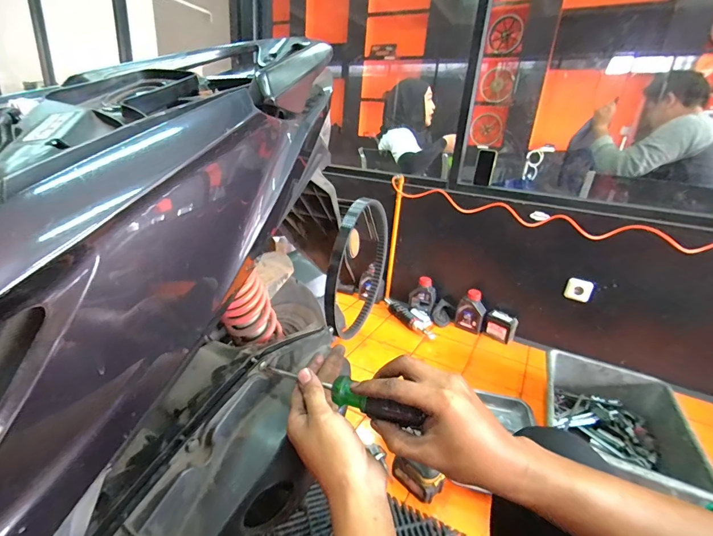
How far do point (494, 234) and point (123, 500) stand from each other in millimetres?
1460

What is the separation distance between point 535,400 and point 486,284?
0.592 meters

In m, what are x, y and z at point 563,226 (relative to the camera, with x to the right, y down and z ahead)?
(0.745, -0.149, 1.251)

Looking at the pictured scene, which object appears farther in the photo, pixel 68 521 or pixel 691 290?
pixel 691 290

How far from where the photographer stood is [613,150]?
1437mm

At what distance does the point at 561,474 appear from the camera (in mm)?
294

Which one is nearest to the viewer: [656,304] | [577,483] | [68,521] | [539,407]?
[68,521]

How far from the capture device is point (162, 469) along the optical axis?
0.999ft

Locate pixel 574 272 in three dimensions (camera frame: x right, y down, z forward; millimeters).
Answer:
(844, 19, 1343)

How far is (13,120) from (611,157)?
184.5 cm

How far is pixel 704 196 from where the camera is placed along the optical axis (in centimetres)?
130.0

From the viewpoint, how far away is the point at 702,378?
1302 millimetres

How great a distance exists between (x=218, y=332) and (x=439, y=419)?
0.314 m

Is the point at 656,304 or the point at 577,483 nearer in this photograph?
the point at 577,483

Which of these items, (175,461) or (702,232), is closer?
(175,461)

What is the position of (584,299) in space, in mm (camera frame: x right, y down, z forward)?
(905, 126, 1383)

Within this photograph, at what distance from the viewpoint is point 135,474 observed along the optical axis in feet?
1.002

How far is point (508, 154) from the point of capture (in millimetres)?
2457

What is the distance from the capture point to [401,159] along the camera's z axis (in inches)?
68.12

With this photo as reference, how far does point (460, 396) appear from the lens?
1.002 feet

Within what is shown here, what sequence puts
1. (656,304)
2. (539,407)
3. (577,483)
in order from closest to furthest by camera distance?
(577,483)
(539,407)
(656,304)

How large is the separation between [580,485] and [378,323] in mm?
1257
